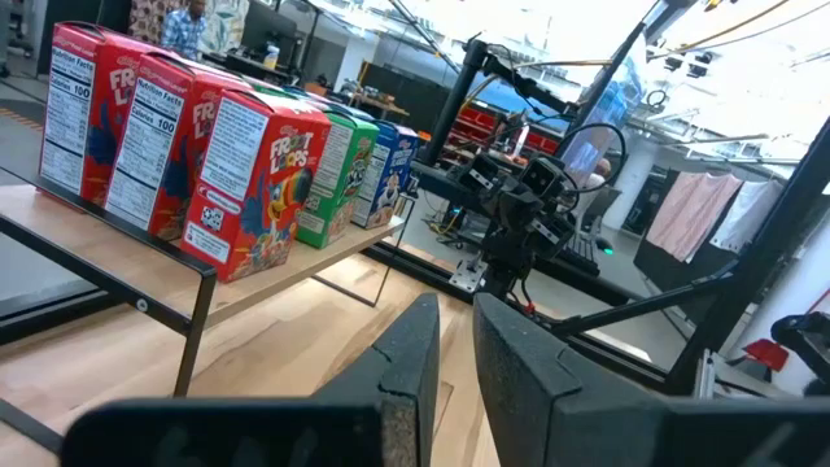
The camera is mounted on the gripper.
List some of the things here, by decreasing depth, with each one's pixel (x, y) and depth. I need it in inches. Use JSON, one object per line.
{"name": "pink towel", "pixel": [691, 208], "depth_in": 205.4}
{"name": "white towel", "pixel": [752, 203], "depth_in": 170.4}
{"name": "computer monitor", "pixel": [263, 25], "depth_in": 165.3}
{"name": "computer monitor", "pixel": [616, 91], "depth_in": 40.8}
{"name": "blue cereal box", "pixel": [387, 173], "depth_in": 19.4}
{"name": "green cereal box", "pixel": [328, 210], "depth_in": 15.1}
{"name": "red cereal box", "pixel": [162, 145], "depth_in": 10.5}
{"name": "red cereal box", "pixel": [94, 68], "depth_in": 10.5}
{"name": "red cereal box", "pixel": [263, 153], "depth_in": 10.2}

